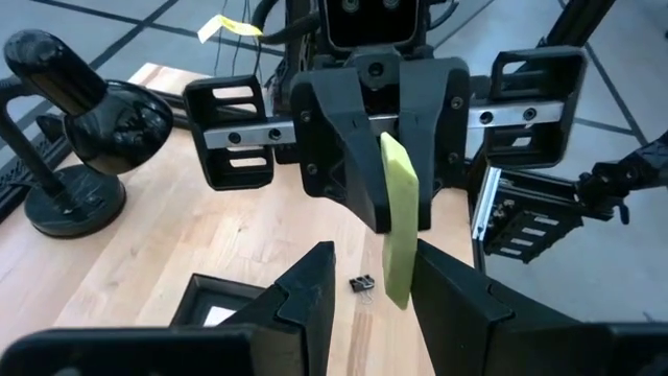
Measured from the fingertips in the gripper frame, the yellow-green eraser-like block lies 0.8 centimeters right, 0.8 centimeters up and 1.1 centimeters back.
